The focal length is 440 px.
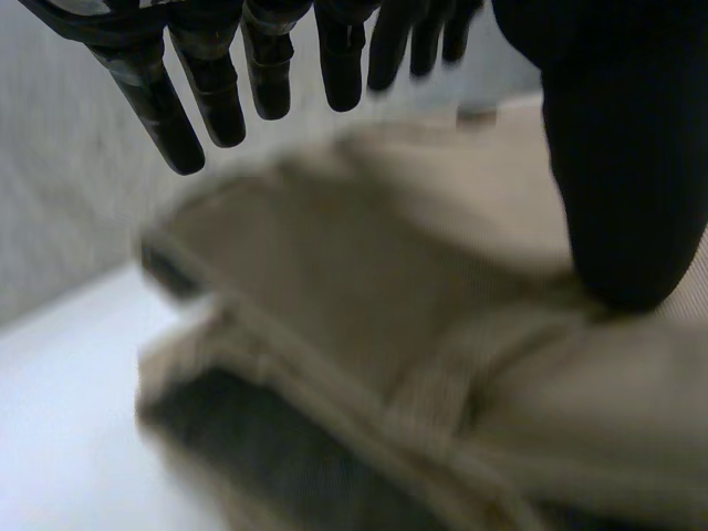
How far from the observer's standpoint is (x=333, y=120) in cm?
75.8

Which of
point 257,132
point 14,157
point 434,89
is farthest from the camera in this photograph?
point 434,89

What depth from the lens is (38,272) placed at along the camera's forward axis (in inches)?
19.61

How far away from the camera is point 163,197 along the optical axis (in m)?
0.582

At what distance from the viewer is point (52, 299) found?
1.673 ft

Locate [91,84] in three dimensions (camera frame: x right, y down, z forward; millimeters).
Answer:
(-317, -222, 517)

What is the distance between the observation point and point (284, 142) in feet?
2.291

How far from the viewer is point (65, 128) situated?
19.84 inches

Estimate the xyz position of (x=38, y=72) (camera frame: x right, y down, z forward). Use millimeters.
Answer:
(-355, -221, 483)

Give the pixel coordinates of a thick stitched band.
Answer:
(441, 388)

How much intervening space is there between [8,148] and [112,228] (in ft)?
0.431

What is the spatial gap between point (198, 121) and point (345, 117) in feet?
0.896

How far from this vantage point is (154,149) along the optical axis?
57.0 centimetres

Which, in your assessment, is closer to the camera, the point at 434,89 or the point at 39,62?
the point at 39,62

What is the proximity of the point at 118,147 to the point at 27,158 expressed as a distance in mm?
97

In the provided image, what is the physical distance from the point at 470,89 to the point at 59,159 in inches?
33.16

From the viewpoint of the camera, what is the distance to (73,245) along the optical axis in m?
0.519

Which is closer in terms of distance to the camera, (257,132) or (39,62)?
(39,62)
